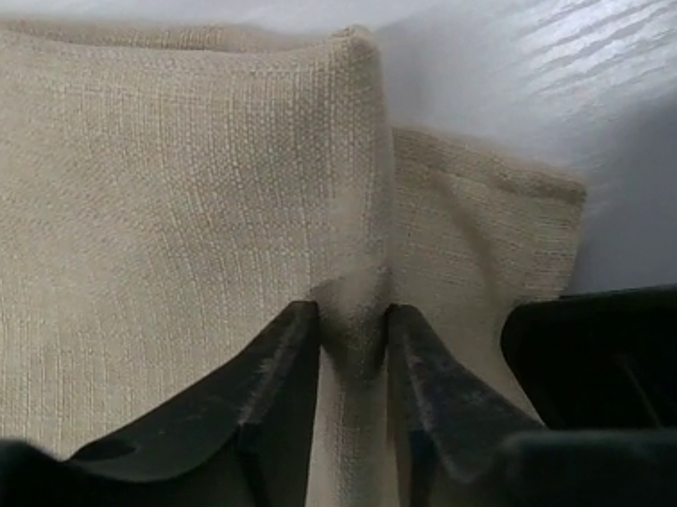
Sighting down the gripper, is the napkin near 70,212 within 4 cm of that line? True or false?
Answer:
false
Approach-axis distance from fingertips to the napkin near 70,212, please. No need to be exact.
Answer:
2 cm
